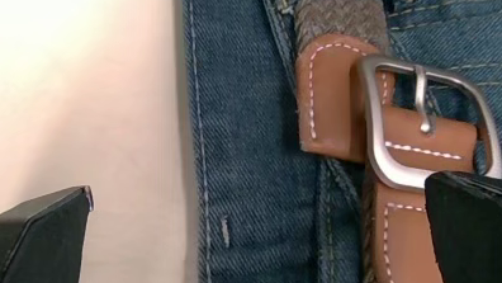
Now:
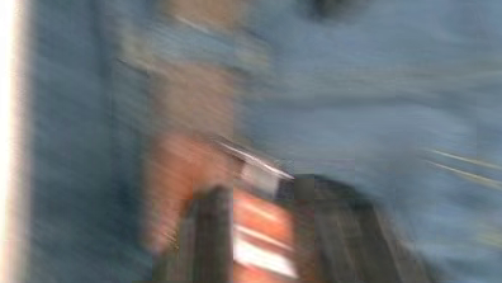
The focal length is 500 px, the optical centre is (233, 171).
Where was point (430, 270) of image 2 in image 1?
on the gripper
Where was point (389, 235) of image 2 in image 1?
on the gripper
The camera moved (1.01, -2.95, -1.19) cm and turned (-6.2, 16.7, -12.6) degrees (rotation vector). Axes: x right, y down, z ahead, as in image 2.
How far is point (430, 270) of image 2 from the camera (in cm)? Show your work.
In image 1: it moves with the camera, so can't triangulate
Estimated depth ≈ 6.7 cm
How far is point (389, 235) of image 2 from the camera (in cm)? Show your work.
In image 1: it moves with the camera, so can't triangulate
Estimated depth ≈ 7.2 cm
